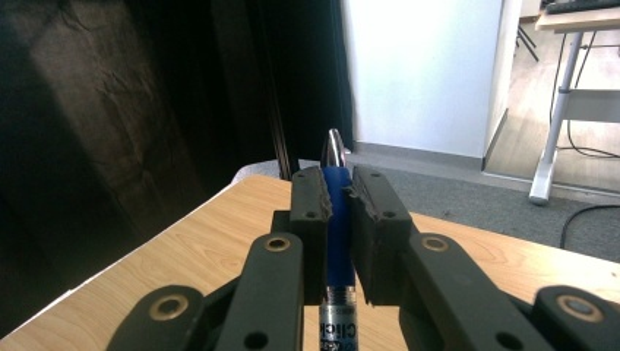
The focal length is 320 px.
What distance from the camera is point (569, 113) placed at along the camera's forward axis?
1.438 meters

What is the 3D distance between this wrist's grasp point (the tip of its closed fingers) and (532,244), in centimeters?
38.0

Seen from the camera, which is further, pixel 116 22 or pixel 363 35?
pixel 363 35

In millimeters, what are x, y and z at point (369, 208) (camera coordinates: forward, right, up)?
(81, 15, -8)

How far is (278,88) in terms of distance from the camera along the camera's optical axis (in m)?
1.504

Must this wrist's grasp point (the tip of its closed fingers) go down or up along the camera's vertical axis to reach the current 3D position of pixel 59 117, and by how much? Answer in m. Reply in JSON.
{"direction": "up", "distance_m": 0.175}

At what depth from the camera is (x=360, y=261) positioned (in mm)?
86

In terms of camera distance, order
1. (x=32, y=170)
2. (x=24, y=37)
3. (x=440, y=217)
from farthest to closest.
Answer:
(x=440, y=217)
(x=32, y=170)
(x=24, y=37)

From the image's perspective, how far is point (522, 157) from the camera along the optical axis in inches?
67.97

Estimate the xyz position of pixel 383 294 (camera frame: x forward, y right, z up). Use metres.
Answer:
(0.079, 0.018, -0.030)

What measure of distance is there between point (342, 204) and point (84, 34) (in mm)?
1160

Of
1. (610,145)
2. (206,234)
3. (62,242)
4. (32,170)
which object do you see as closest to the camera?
(206,234)

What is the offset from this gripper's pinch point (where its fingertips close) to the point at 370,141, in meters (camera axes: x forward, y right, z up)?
(1.862, 0.371, 0.217)

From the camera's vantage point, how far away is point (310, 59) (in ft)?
4.543

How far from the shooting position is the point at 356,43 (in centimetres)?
169.9

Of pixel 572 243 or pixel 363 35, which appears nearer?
pixel 572 243

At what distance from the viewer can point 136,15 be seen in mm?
1050

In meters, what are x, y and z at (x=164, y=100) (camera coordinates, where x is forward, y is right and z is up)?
(1.194, -0.546, 0.282)

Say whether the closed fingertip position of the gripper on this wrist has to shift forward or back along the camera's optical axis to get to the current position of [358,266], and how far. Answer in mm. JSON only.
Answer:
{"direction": "back", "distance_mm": 25}

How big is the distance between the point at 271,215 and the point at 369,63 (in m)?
1.431

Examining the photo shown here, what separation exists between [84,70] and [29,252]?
0.563m

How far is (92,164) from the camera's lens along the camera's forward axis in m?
1.021

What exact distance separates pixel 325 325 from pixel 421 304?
0.036 meters

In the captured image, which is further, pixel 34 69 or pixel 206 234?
pixel 34 69

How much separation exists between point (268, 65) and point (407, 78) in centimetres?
72.5

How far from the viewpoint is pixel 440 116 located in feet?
5.429

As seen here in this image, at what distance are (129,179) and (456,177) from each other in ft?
4.974
